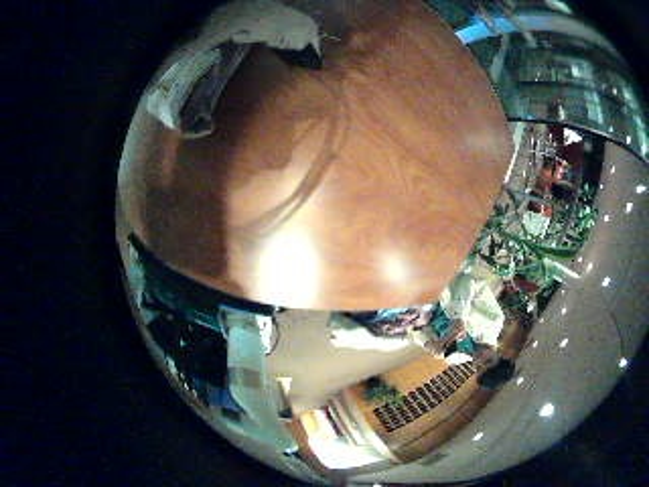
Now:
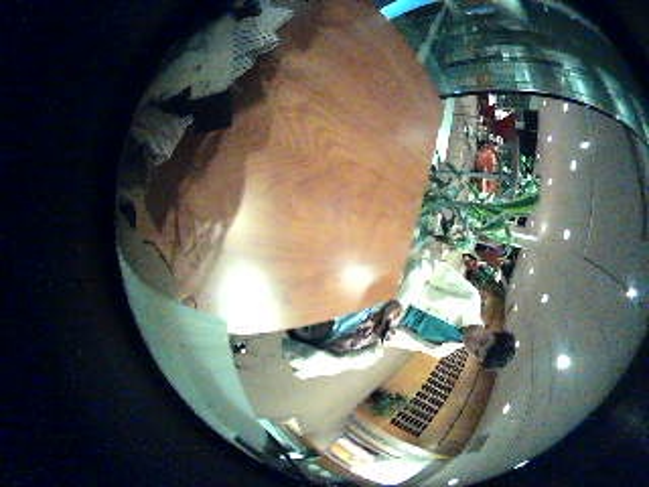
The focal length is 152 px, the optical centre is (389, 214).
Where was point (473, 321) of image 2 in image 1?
[490, 342]
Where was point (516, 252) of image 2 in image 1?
[557, 286]
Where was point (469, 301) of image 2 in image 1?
[493, 322]
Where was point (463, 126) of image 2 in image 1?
[531, 141]
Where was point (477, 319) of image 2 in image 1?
[494, 341]
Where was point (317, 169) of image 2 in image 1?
[416, 218]
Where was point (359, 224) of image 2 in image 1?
[431, 251]
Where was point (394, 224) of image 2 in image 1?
[450, 252]
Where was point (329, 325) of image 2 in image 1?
[374, 311]
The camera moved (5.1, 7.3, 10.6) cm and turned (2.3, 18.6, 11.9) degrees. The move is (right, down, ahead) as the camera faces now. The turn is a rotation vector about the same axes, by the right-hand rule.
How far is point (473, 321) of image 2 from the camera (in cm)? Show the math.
Match in image 1: (490, 342)
Lens distortion: too large to triangulate
Depth by eye: about 59.6 cm
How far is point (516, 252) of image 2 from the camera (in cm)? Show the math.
Match in image 1: (557, 286)
Lens distortion: too large to triangulate
Depth by eye: about 493.9 cm
